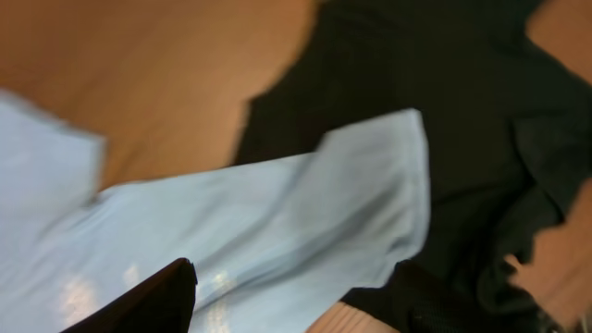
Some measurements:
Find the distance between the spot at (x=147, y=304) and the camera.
6.6 centimetres

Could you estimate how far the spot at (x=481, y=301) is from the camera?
34.1 centimetres

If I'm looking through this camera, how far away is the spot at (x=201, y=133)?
37.4 centimetres

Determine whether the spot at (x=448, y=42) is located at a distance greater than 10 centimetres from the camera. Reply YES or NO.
YES

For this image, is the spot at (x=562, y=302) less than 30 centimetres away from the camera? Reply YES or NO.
NO

